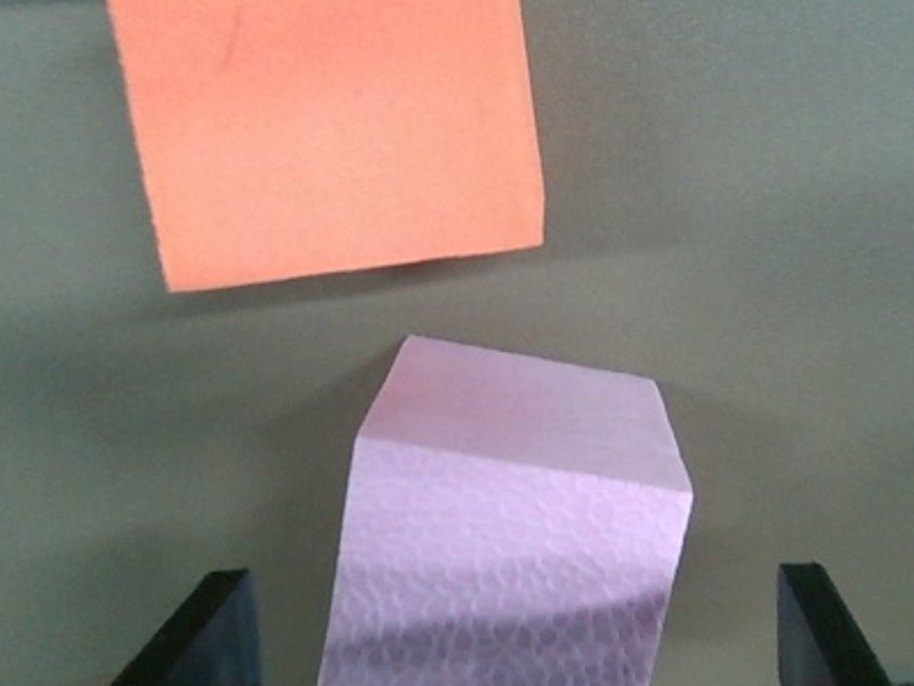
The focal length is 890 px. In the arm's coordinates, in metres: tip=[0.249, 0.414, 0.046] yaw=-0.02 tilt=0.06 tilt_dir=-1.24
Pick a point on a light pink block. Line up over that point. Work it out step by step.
Light pink block: pixel (501, 554)
Spot straight below the gripper: (520, 579)
Gap right in the image ≈ -0.002 m
Gap up in the image ≈ 0.011 m
Image right, in the arm's axes = (cos(yaw), sin(yaw)) = (cos(-0.02), sin(-0.02)) = (1.000, -0.020)
Image up, in the arm's axes = (-sin(yaw), cos(yaw)) = (0.020, 1.000)
Move = gap right * image right + gap up * image up = -0.002 * (1.000, -0.020) + 0.011 * (0.020, 1.000) = (-0.002, 0.011) m
Target = tip + move = (0.249, 0.414) + (-0.002, 0.011) = (0.247, 0.425) m
Distance to move = sqrt((-0.002)^2 + 0.011^2) = 0.011 m
Already lined up (within 0.02 m)? 0.011 < 0.02, so yes
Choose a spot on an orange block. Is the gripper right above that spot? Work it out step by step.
Orange block: pixel (316, 110)
Spot straight below the gripper: (520, 579)
Gap right in the image ≈ -0.031 m
Gap up in the image ≈ 0.086 m
Image right, in the arm's axes = (cos(yaw), sin(yaw)) = (cos(-0.02), sin(-0.02)) = (1.000, -0.020)
Image up, in the arm's axes = (-sin(yaw), cos(yaw)) = (0.020, 1.000)
Move = gap right * image right + gap up * image up = -0.031 * (1.000, -0.020) + 0.086 * (0.020, 1.000) = (-0.029, 0.087) m
Target = tip + move = (0.249, 0.414) + (-0.029, 0.087) = (0.220, 0.501) m
Distance to move = sqrt((-0.029)^2 + 0.087^2) = 0.092 m
Lined up (within 0.02 m)? 0.092 >= 0.02, so no
